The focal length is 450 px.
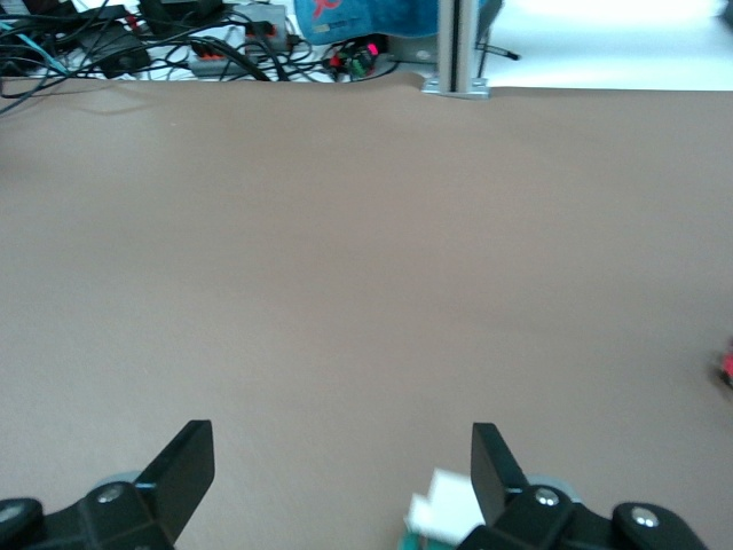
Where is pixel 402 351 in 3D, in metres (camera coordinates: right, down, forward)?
(0.024, 0.052, 0.322)

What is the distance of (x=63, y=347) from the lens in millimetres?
355

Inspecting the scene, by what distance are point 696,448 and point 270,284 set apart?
316 millimetres

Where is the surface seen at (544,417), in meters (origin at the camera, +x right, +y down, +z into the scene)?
(0.111, 0.087, 0.280)

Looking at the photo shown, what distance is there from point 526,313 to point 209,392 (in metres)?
0.239

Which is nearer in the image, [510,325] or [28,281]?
[510,325]

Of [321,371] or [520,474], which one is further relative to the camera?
[321,371]

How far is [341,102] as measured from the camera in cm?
57.9

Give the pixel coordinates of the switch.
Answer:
[441,516]

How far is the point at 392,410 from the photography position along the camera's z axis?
29.3 centimetres

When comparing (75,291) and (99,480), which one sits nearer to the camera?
(99,480)

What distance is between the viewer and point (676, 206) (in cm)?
39.3

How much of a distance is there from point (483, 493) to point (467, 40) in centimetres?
51.3

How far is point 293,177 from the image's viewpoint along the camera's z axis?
1.572ft

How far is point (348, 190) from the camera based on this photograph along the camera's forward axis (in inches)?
17.82

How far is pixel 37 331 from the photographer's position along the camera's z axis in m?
0.369

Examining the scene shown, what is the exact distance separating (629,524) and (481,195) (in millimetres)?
364

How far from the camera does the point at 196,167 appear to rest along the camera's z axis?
20.09 inches
